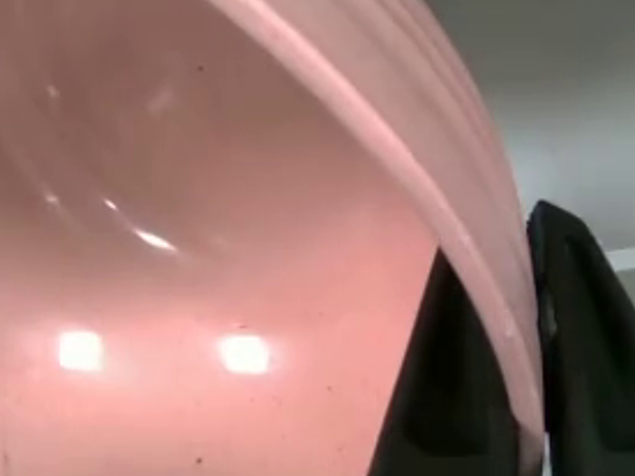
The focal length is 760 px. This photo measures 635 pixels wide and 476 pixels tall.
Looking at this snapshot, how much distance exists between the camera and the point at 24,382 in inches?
6.63

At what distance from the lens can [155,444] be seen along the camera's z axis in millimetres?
164

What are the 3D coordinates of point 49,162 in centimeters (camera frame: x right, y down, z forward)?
(-5.2, -1.5, 16.2)

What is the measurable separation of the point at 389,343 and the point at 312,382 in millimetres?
19

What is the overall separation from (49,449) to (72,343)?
0.072 feet

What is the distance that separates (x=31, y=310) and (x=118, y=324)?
0.02 metres

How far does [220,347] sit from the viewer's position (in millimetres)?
165

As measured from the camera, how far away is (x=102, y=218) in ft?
0.55

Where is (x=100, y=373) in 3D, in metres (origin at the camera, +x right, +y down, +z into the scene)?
(-0.044, 0.029, 0.169)

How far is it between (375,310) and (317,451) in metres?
0.03

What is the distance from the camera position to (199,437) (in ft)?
0.53

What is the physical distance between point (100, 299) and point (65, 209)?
0.02 m

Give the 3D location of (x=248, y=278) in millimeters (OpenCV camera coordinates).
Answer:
(-14, 9, 163)

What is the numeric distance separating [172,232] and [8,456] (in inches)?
2.18

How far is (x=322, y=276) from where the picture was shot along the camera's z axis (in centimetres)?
15.5

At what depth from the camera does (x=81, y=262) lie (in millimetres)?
167

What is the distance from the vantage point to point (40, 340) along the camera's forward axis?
169 mm

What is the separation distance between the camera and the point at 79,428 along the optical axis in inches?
6.60
